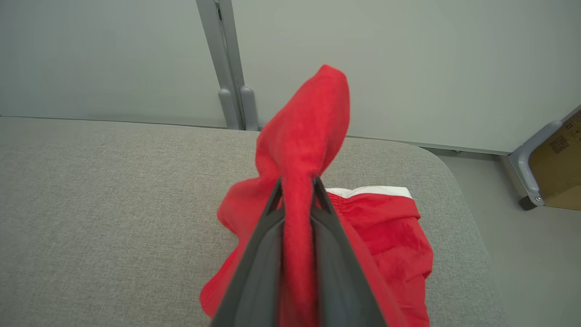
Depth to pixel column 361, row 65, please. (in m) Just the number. 0.529
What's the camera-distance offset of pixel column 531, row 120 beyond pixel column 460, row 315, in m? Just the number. 0.363
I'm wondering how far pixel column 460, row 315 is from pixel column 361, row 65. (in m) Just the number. 0.496
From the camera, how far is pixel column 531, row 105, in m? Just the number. 0.568
